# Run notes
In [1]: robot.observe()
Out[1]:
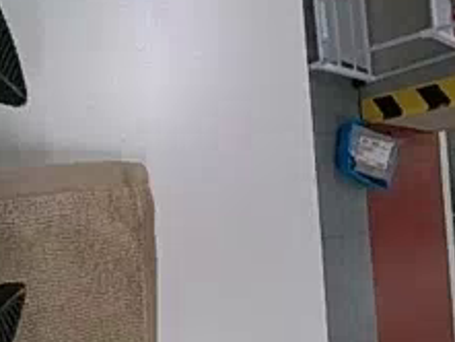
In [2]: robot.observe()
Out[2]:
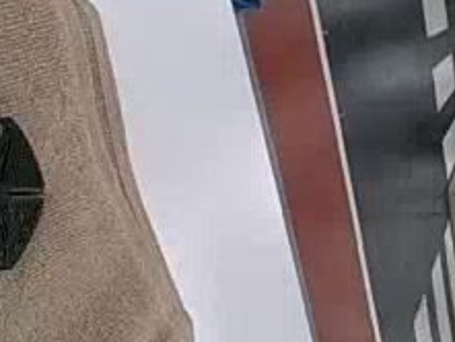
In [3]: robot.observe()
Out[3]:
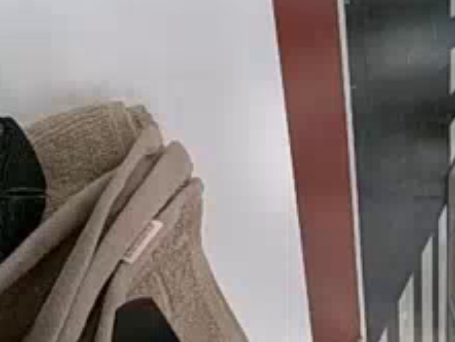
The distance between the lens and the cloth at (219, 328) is 33 cm.
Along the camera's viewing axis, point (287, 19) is 217 cm out.
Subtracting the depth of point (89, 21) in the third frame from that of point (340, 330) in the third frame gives 272 cm.
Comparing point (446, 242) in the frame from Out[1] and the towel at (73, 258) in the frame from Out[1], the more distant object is point (446, 242) in the frame from Out[1].
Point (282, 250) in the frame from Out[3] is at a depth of 42 cm.
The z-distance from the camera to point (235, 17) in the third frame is 34 cm.
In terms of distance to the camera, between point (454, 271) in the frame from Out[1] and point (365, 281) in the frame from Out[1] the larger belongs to point (454, 271) in the frame from Out[1].
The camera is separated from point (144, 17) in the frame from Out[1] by 28 cm.
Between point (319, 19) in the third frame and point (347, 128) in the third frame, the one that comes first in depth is point (319, 19) in the third frame.
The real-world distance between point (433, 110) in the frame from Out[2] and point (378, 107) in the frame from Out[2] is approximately 249 cm.
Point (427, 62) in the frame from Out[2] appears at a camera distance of 582 cm.
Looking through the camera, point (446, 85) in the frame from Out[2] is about 669 cm away.
